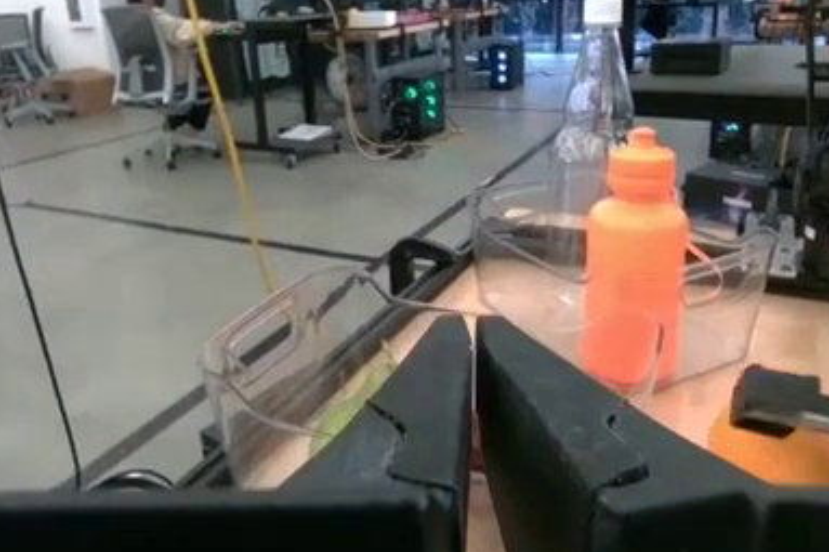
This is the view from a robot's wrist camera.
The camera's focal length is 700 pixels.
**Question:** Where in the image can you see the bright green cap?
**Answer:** No bright green cap in view

